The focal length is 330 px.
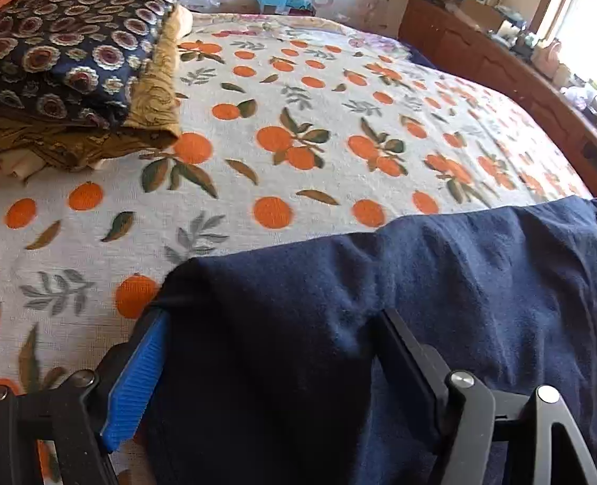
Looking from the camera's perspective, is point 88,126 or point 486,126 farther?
point 486,126

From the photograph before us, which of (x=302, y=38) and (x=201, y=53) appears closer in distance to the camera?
(x=201, y=53)

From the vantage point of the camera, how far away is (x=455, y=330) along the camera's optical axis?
124 millimetres

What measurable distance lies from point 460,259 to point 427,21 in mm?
2114

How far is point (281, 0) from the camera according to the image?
4.802 feet

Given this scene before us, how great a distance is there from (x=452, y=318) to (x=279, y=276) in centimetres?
7.7

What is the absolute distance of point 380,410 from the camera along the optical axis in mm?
100

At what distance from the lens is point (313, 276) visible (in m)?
0.12

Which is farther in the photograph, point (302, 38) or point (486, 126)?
point (302, 38)

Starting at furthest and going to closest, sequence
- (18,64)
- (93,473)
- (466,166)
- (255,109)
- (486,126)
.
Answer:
(486,126) → (466,166) → (255,109) → (18,64) → (93,473)

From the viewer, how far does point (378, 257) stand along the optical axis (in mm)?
129

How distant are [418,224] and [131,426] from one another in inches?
5.66

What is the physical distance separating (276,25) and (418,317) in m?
1.25

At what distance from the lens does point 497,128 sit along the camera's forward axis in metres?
0.33

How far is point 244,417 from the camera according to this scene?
0.325 feet

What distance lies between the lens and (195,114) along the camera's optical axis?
19.7 centimetres

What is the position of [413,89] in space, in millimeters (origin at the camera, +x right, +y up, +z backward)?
(127, 163, -310)

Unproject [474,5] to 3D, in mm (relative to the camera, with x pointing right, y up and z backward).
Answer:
(1025, 1306, -1272)

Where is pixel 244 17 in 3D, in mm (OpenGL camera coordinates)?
(-192, 871, -1036)

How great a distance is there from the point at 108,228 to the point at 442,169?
0.747ft

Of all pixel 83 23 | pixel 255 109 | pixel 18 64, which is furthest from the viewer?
pixel 255 109

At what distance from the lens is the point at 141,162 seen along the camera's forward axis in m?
0.16

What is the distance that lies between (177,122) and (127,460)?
155 mm
